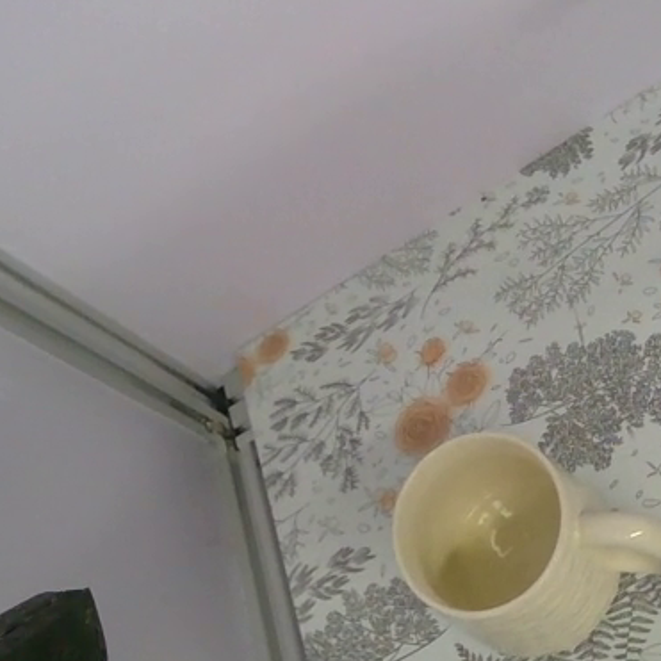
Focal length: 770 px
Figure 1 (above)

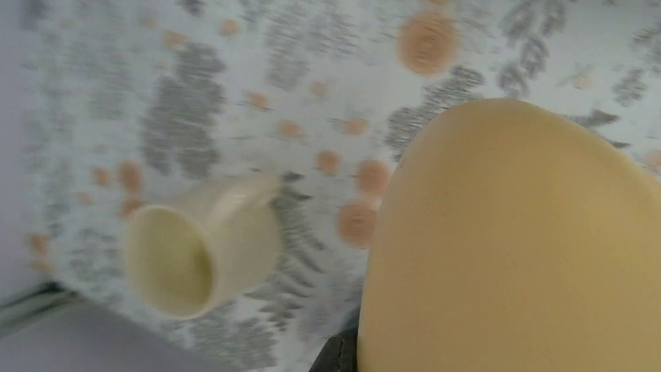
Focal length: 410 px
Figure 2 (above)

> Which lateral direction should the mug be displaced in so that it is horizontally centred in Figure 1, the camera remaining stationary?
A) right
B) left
B)
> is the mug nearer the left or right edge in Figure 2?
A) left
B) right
A)
